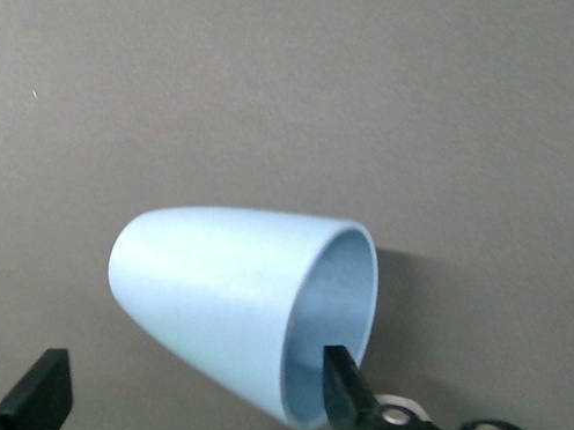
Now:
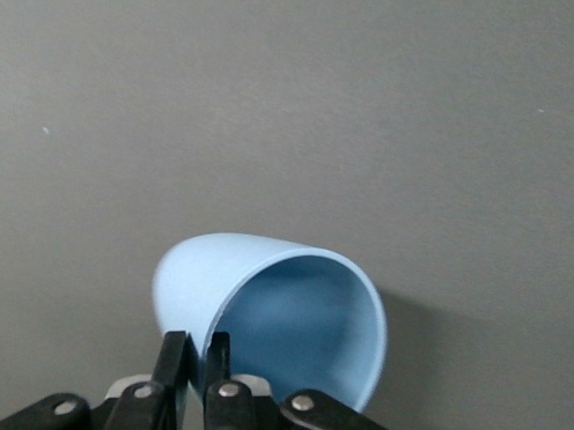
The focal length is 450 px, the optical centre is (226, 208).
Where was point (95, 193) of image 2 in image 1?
[87, 156]
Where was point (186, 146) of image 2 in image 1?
[183, 96]
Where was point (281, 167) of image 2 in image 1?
[289, 109]
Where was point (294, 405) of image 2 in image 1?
on the gripper
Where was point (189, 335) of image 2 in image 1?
moved
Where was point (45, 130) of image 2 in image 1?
[34, 93]
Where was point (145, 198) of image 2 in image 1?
[140, 157]
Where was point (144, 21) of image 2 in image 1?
out of view
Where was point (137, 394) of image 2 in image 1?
on the gripper
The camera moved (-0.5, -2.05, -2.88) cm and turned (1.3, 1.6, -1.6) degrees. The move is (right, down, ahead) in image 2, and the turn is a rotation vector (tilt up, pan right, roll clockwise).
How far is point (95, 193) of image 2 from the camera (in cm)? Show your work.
Same point in image 1: (87, 156)
Lens distortion: small
Corrected for the turn = (87, 156) rotated by (-1.3, -1.6, 1.6) degrees = (75, 162)
Parallax in y = 162 - 193 = -31 px
Pixels from centre = 162 - 208 = -46 px
Depth = (focal length * move down - pixels from centre * move ahead) / parallax = (450 * (-2.05) - (-46) * (-2.88)) / (-31) = (-922.5 - 132.48) / (-31) = -1054.98 / (-31) = 34.0 cm
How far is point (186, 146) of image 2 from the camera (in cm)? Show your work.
Same point in image 1: (183, 96)
Lens distortion: small
Corrected for the turn = (183, 96) rotated by (-1.3, -1.6, 1.6) degrees = (174, 105)
Parallax in y = 105 - 146 = -41 px
Pixels from centre = 105 - 208 = -103 px
Depth = (focal length * move down - pixels from centre * move ahead) / parallax = (450 * (-2.05) - (-103) * (-2.88)) / (-41) = (-922.5 - 296.64) / (-41) = -1219.14 / (-41) = 29.7 cm
